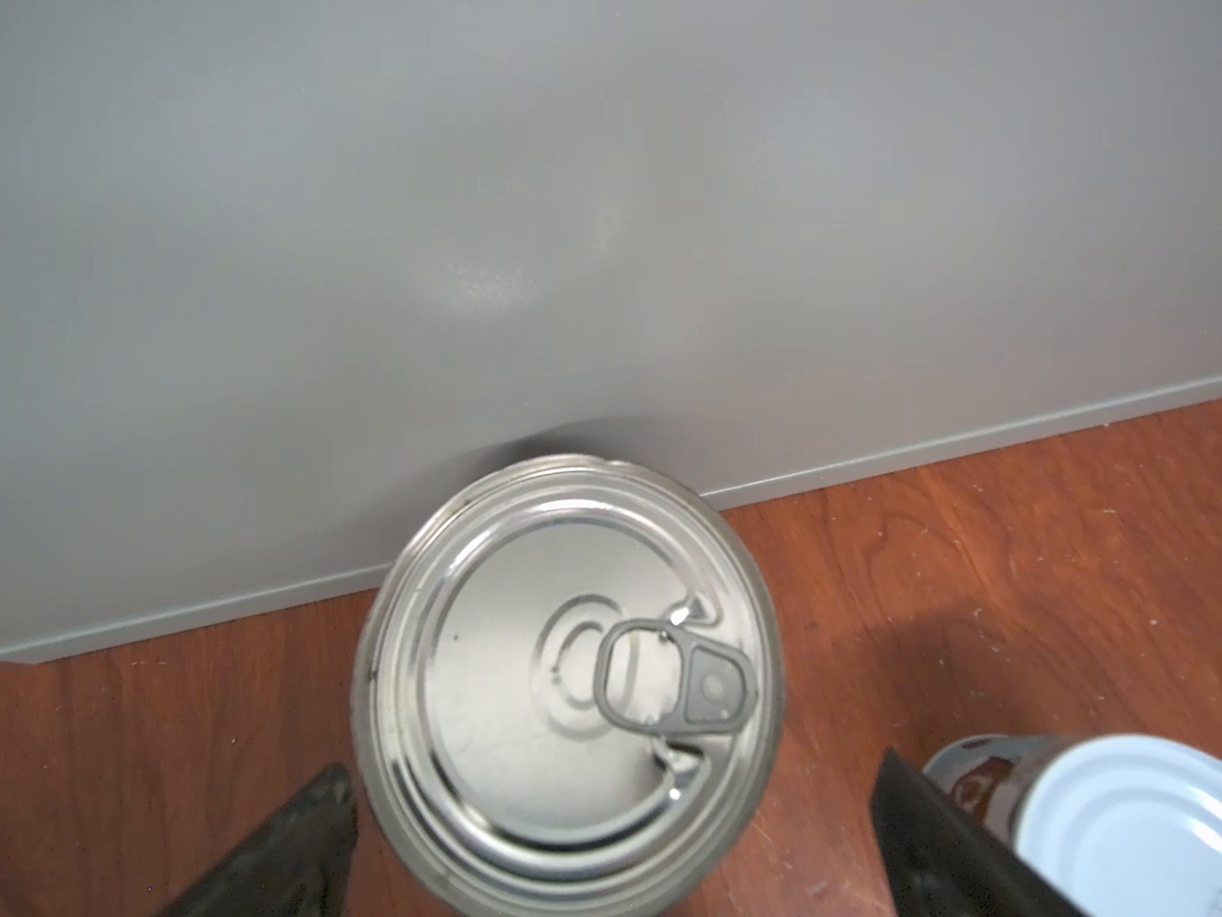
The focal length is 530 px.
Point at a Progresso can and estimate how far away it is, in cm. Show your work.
Location: (570, 691)
Opposite edges: (352, 692), (783, 692)
Apparent size = 783 - 352 = 431 px
Physical size: about 8.6 cm
Distance = focal length * physical size / apparent size = 530 * 8.6 / 431 = 10.6 cm
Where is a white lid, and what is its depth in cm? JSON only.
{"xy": [1150, 831], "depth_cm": 12.8}
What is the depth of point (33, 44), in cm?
6.0
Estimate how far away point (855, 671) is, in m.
0.20
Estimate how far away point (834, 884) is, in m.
0.18
